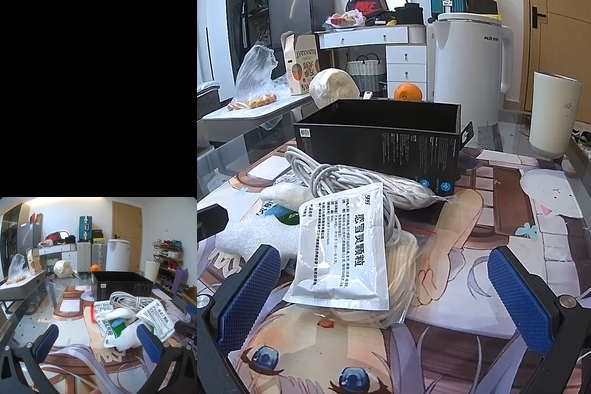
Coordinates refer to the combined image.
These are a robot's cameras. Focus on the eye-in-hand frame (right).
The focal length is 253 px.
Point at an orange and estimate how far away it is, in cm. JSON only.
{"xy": [408, 93], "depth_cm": 52.7}
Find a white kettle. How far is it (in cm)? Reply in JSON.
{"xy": [471, 66], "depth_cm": 41.3}
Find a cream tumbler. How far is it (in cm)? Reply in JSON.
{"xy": [555, 110], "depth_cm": 29.8}
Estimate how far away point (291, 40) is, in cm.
109.7
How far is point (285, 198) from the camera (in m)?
0.194
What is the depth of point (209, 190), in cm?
28.8
